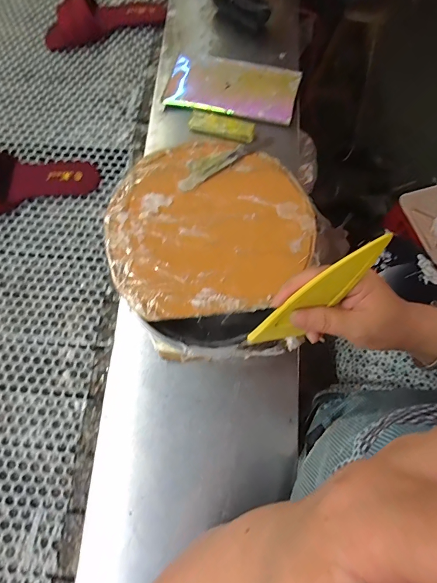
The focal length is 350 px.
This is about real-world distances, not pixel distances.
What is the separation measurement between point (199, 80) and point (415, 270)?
0.480m

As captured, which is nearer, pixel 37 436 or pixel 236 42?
pixel 37 436

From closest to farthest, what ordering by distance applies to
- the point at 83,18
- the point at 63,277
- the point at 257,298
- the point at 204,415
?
the point at 257,298 → the point at 204,415 → the point at 63,277 → the point at 83,18

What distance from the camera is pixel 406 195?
1.007 m

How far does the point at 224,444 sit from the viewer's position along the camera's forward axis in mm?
419

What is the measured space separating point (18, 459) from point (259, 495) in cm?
30.5

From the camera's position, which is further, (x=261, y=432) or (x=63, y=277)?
(x=63, y=277)

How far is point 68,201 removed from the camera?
0.561 m

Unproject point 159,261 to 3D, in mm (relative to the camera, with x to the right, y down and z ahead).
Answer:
(-68, -34, 404)

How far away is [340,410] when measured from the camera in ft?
1.421

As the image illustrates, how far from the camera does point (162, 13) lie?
0.687 m

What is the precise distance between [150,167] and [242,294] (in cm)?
20.6

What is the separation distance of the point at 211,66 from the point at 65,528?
0.715 m

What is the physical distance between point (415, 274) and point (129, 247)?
0.455m

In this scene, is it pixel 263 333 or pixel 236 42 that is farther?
pixel 236 42

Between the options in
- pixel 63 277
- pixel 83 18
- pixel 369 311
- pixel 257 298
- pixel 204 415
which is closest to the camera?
pixel 369 311

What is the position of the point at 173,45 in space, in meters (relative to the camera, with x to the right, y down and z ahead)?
(-0.082, -0.443, 0.627)

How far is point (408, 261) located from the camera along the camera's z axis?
1.912 feet

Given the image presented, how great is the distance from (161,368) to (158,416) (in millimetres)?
57

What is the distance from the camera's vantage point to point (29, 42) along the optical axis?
2.250 feet

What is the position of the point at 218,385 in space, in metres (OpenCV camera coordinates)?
(0.000, 0.119, 0.439)

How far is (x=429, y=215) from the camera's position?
1.010 meters

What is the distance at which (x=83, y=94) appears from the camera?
633mm
